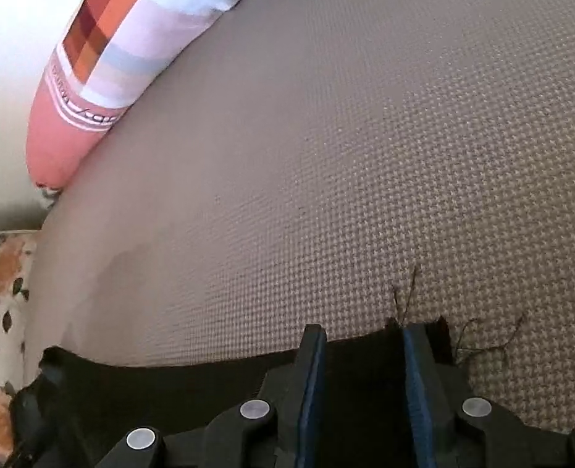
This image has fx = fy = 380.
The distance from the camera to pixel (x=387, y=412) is 0.11 m.
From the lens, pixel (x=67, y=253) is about 0.51 m away.
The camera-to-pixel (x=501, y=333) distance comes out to 0.09 m.
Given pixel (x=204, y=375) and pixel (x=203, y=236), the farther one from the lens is pixel (x=203, y=236).
